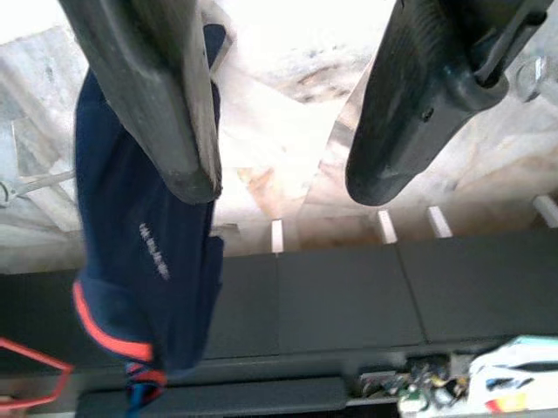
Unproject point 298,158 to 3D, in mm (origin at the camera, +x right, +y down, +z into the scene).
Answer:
(62, -179, 1120)

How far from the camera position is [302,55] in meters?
0.87

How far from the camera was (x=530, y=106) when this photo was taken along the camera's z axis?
1015 millimetres

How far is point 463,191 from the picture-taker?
1285mm

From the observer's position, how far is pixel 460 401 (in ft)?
3.80

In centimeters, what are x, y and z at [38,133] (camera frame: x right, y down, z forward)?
(-69.0, -22.9, 98.9)

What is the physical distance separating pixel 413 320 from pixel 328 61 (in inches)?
28.36

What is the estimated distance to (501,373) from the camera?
3.088ft

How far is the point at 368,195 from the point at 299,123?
3.145 ft

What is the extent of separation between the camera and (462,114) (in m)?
0.08

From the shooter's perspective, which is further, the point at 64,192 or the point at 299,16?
the point at 64,192

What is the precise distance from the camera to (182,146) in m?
0.07

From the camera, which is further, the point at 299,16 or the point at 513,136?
the point at 513,136

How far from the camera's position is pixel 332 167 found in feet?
3.80

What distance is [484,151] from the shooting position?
114.1 centimetres

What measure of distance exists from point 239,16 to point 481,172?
963mm

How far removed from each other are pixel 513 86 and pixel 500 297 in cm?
59.6

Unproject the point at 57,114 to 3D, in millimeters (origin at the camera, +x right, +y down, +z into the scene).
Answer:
(-611, -272, 948)

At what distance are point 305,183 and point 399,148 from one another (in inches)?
44.91

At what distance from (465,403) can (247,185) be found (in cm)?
104.2
